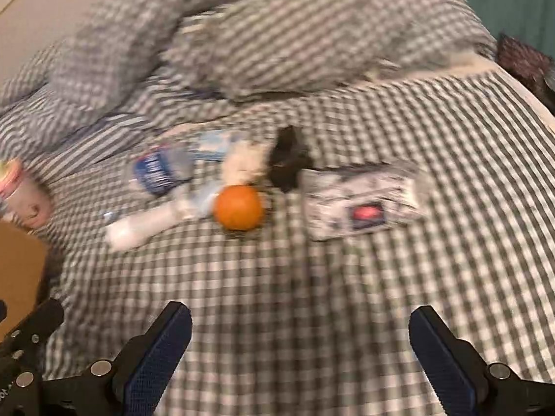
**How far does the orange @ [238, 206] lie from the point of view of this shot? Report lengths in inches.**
The orange @ [238, 206] sits about 12.0 inches away.

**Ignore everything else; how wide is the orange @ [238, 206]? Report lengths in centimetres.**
Around 5.8 centimetres, I'd say.

